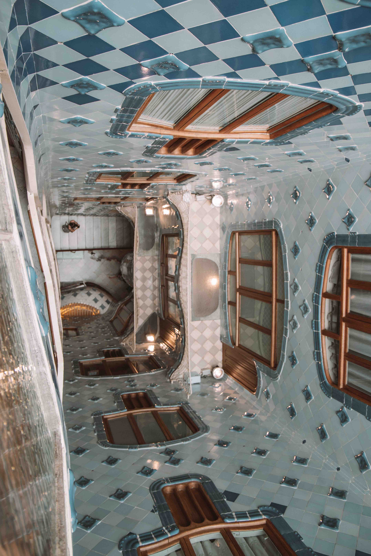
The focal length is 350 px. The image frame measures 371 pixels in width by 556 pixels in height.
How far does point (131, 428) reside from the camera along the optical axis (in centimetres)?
529

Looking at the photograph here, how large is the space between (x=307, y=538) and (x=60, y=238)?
11545 mm

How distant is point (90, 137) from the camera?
2.96 metres

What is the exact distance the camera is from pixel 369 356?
357 cm

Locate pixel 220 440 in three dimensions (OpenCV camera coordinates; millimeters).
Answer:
(476, 2209, 4809)

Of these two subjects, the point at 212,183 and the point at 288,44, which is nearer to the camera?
the point at 288,44

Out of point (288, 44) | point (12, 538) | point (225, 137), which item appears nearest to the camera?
point (12, 538)

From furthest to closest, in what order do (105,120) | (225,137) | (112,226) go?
(112,226), (225,137), (105,120)

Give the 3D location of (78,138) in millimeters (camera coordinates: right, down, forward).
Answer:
(-893, -1170, 2971)

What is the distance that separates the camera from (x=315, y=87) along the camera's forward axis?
2023 millimetres

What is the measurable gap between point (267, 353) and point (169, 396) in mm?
1896

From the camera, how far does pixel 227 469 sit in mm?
4184

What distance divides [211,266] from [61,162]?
142 inches

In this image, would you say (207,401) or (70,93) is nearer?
(70,93)

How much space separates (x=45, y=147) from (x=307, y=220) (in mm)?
3047

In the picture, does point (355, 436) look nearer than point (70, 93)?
No

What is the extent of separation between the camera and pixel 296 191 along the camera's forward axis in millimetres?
4586

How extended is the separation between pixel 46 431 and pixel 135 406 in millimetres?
5527

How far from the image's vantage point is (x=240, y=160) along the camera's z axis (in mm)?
3902

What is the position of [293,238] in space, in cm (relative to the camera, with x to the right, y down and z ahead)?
(142, -52, 468)

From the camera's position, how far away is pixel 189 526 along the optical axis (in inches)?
131

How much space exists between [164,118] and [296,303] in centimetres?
293

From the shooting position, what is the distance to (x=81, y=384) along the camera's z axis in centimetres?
675
